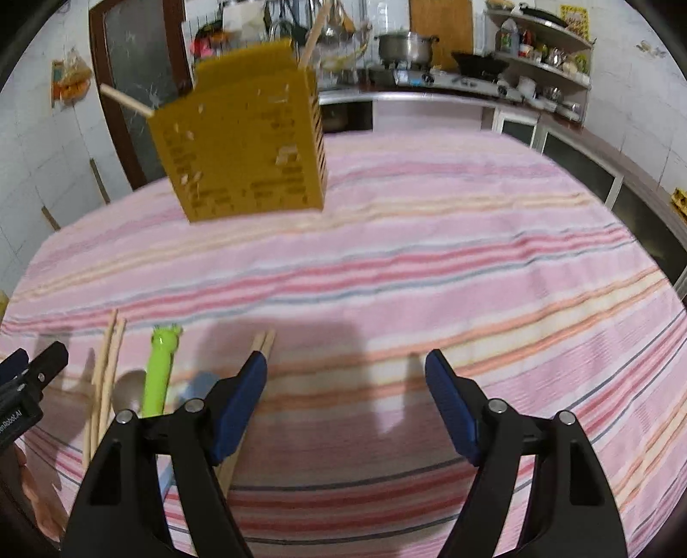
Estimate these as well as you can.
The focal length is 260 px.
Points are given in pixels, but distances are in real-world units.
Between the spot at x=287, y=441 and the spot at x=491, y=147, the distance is 17.1 in.
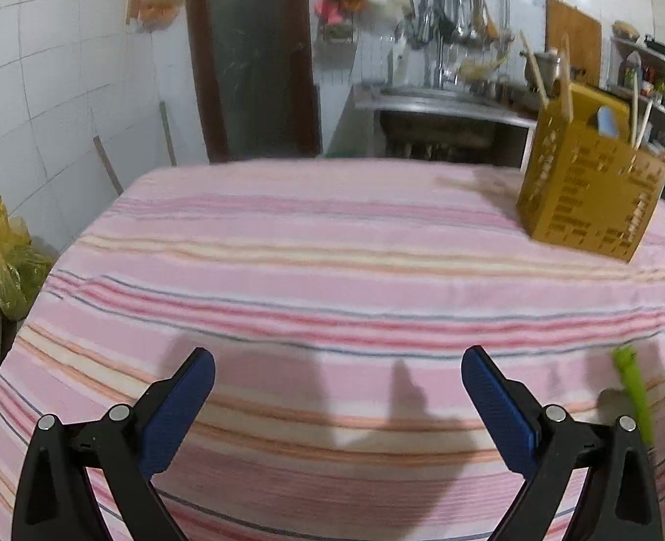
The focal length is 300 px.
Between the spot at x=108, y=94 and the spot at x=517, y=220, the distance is 60.1 in.
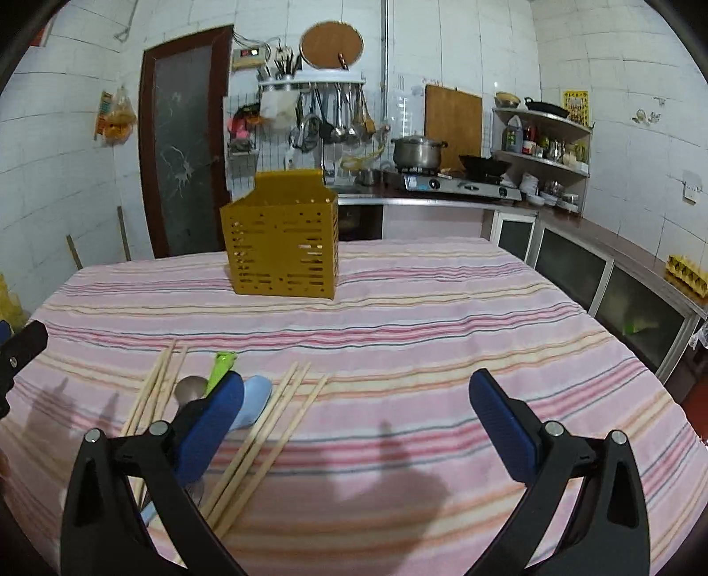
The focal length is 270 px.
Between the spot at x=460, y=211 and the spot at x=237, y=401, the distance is 52.1 in.
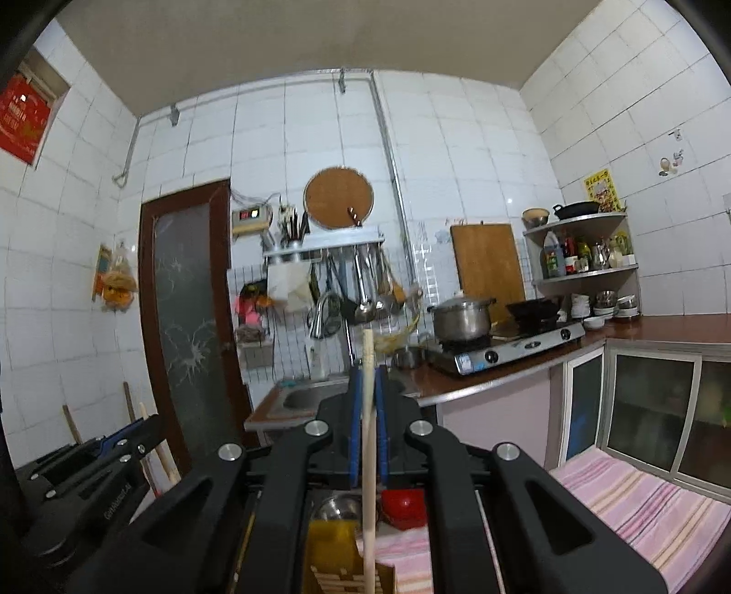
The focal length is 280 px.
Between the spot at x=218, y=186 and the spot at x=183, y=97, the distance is 35.2 in.
